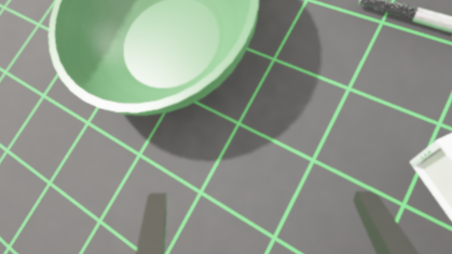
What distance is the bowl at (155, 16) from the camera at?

0.200 m

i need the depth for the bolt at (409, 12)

0.158 m

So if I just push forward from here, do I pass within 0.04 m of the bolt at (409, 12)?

No

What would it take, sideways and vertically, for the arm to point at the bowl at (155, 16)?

0.034 m to the left and 0.001 m up

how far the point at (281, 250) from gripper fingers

0.063 m

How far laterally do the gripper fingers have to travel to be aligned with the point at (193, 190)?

0.015 m to the left

